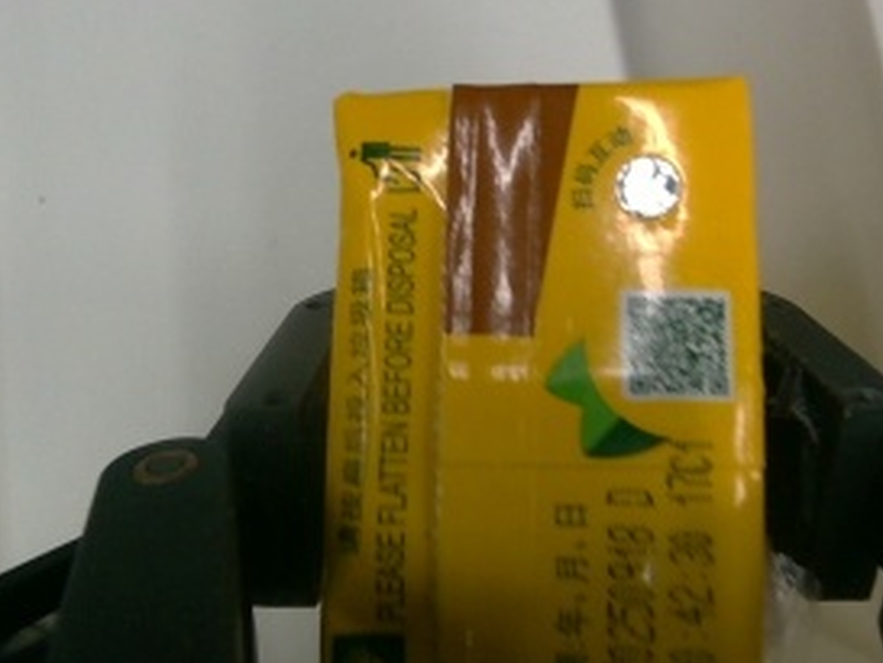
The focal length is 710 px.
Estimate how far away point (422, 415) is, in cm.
6.8
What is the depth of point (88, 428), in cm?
17.3
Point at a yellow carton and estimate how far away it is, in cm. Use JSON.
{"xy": [548, 464], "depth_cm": 8.0}
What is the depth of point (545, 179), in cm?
8.1
